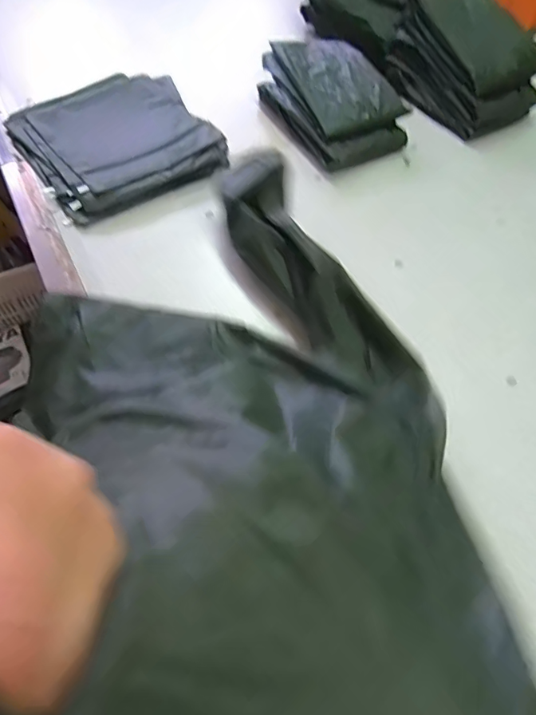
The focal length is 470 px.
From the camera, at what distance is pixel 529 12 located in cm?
119.6

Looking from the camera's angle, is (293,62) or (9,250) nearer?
(293,62)

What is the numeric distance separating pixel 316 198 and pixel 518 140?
1.534 ft

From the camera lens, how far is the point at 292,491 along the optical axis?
0.28m

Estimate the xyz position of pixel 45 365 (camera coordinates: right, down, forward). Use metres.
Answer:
(-0.303, 0.011, 0.642)

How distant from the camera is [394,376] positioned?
0.57 meters

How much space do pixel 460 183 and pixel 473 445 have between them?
52.3 cm

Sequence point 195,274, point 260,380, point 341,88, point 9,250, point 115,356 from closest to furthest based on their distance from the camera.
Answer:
point 260,380
point 115,356
point 195,274
point 341,88
point 9,250

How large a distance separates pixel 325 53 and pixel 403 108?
20.5 cm

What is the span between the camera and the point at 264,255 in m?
0.67

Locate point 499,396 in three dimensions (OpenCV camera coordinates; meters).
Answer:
(0.307, 0.051, 0.624)

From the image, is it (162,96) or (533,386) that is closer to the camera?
(533,386)

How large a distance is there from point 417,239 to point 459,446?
36.6 cm

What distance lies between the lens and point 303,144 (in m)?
0.90

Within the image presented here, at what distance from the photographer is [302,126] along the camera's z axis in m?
0.89

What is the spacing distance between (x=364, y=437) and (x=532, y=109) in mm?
910

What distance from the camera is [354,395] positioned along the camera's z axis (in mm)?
496

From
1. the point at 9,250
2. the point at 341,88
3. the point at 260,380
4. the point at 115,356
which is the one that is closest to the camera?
the point at 260,380

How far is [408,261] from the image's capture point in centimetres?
75.5

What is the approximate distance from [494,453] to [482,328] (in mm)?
181

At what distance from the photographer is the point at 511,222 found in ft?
2.68

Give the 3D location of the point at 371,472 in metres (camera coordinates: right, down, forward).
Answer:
(0.086, 0.096, 0.393)

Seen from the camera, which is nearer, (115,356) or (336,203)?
(115,356)
